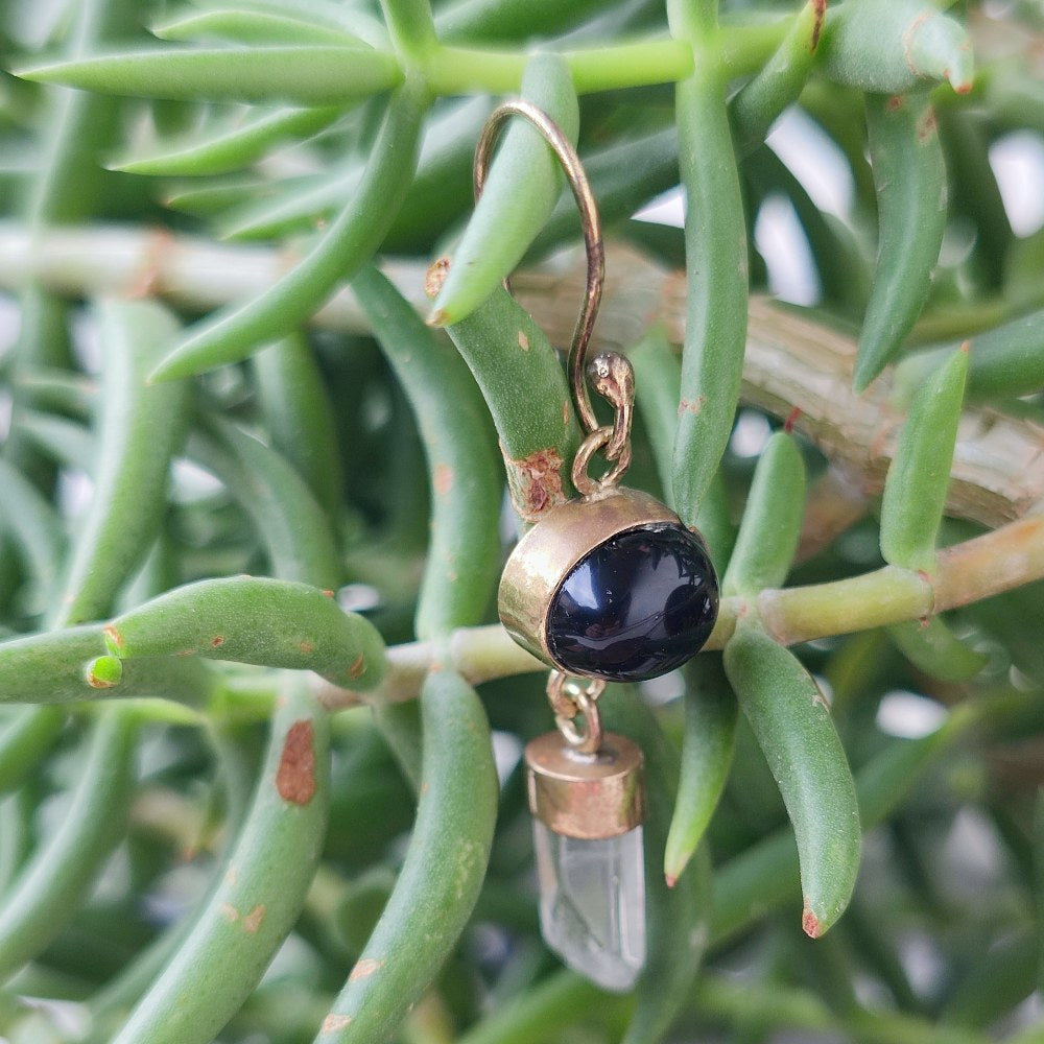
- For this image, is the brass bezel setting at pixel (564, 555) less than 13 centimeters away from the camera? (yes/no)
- Yes.
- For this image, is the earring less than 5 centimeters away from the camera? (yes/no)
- No.
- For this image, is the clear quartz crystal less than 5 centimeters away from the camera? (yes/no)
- No.
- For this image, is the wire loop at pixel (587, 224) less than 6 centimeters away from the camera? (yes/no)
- No.
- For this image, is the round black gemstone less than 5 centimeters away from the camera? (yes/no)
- No.
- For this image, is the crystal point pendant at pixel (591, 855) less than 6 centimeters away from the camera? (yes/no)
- No.
